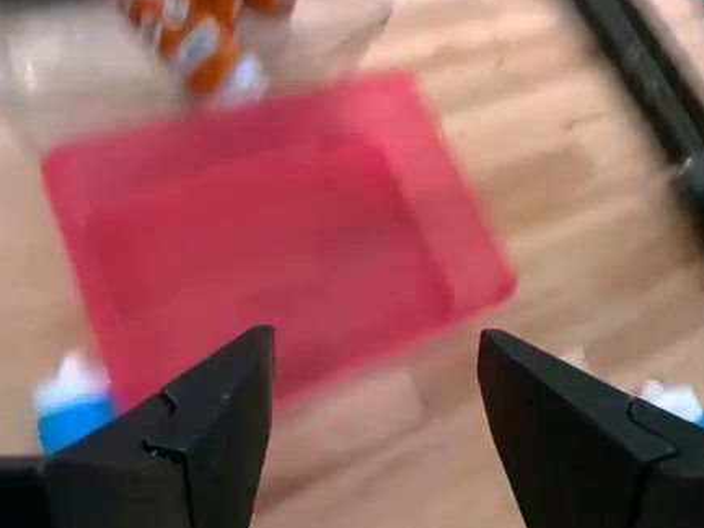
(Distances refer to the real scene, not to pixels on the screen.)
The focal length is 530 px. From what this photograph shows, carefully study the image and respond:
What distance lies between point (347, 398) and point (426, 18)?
360mm

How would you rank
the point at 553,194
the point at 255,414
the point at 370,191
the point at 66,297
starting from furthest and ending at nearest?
1. the point at 553,194
2. the point at 370,191
3. the point at 66,297
4. the point at 255,414

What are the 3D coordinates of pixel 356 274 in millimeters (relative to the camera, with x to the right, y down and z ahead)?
(3, 8, 399)

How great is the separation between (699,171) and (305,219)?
391 mm

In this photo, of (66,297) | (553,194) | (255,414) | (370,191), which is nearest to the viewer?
(255,414)

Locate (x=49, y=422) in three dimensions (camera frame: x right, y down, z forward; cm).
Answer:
(-16.3, 8.6, 28.0)

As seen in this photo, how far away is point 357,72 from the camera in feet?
1.50

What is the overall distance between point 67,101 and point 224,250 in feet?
0.52

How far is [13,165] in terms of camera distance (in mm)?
353

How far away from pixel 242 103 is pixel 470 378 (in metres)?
0.26

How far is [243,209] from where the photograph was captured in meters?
0.39

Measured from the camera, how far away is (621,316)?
460 mm

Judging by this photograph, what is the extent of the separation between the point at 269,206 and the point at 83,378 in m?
0.17

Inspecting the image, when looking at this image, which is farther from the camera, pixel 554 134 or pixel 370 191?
pixel 554 134

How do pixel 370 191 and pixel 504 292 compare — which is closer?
pixel 504 292

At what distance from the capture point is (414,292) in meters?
0.41

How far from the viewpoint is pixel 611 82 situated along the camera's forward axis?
551 millimetres

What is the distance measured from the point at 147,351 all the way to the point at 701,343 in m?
0.47

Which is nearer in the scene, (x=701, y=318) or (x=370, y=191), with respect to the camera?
(x=370, y=191)

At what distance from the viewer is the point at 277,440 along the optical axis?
1.139 ft

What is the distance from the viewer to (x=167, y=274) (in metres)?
0.36

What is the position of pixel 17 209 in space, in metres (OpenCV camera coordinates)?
(-0.224, -0.036, 0.345)

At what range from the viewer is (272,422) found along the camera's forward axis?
35.0 centimetres
